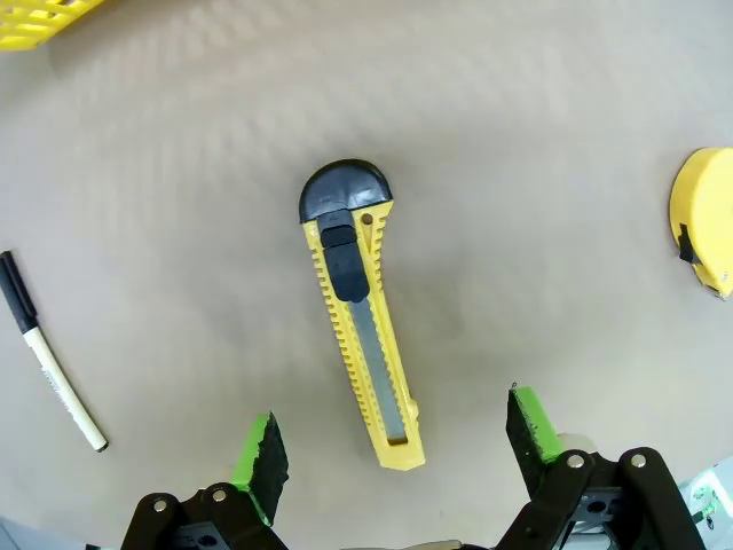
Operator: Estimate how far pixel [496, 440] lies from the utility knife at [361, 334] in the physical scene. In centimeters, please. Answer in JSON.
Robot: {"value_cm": 9.3}
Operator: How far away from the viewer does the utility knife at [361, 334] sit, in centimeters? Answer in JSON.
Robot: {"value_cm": 16.9}
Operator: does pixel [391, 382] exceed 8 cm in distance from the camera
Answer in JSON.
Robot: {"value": true}
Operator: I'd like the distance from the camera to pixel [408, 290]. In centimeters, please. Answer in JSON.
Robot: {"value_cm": 17.4}
